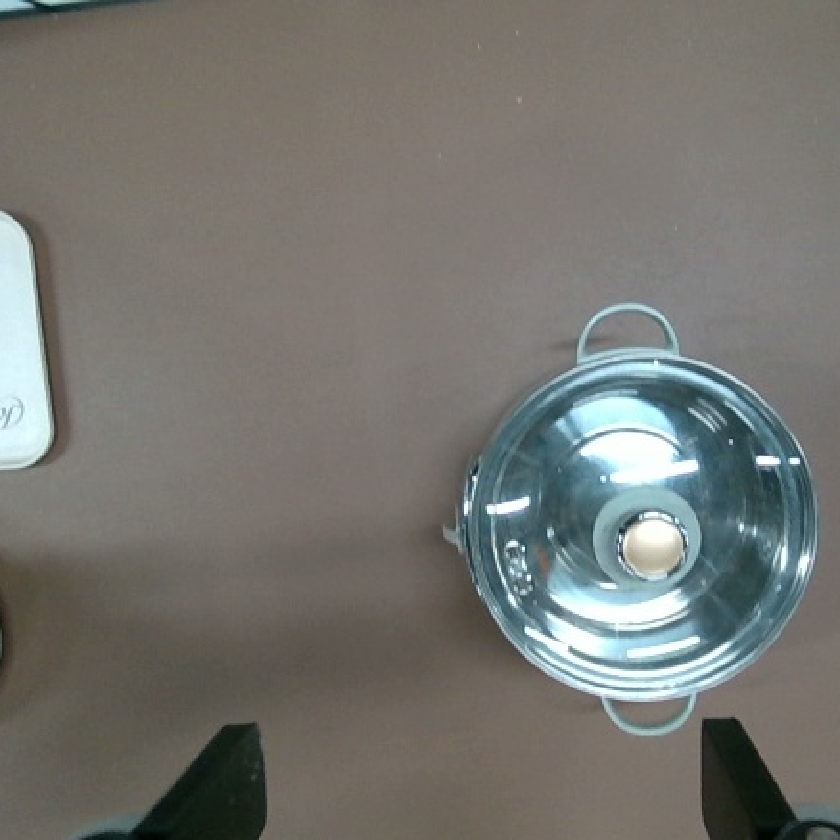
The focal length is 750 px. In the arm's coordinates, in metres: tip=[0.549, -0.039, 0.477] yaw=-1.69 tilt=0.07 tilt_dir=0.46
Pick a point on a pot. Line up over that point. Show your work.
Pot: at (635, 532)
Where the gripper would land: (532, 505)
Error right in the image ≈ 0.068 m
Error up in the image ≈ -0.003 m
Image right, in the arm's axes = (cos(yaw), sin(yaw)) = (cos(-1.69), sin(-1.69)) = (-0.119, -0.993)
Image up, in the arm's axes = (-sin(yaw), cos(yaw)) = (0.993, -0.119)
Move = error right × image right + error up × image up = 0.068 × (-0.119, -0.993) + (-0.003) × (0.993, -0.119) = (-0.011, -0.067) m
Target = tip + move = (0.549, -0.039) + (-0.011, -0.067) = (0.538, -0.106) m
Distance to move = √((-0.011)² + (-0.067)²) = 0.068 m
Already lined up (within 0.02 m)? 0.068 ≥ 0.02, so no
